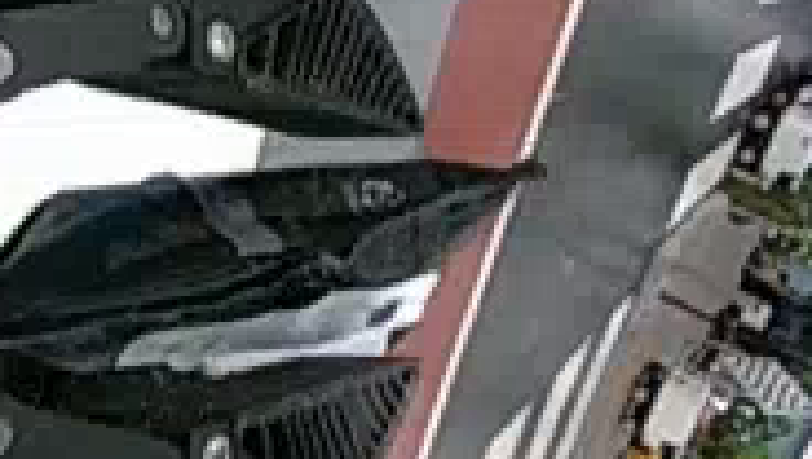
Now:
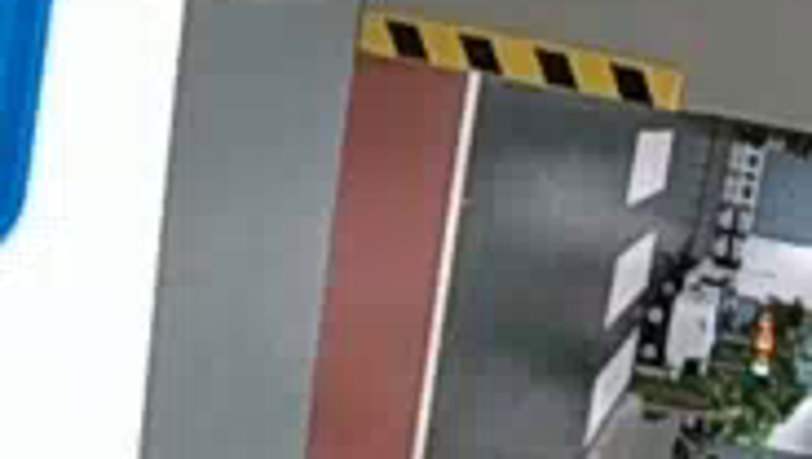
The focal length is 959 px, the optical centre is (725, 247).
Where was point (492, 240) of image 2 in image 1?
[620, 7]
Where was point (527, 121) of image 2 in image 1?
out of view
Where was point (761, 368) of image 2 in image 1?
out of view
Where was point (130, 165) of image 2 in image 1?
out of view
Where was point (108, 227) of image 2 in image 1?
out of view
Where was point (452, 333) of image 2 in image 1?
[564, 89]
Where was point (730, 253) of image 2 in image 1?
out of view
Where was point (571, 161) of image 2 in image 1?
out of view
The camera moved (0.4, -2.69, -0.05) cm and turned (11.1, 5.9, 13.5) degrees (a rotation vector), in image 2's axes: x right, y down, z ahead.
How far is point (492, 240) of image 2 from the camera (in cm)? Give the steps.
Same point in image 1: (620, 7)
Lens distortion: small
With the camera's turn undone = (620, 7) rotated by (-11.1, -5.9, -13.5) degrees = (492, 236)
Disparity in y = 236 - 240 = -4 px, too small to triangulate
Estimated depth ~ 396.6 cm
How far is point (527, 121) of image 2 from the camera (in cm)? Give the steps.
Same point in image 1: out of view, so can't triangulate
Estimated depth ~ 416.1 cm
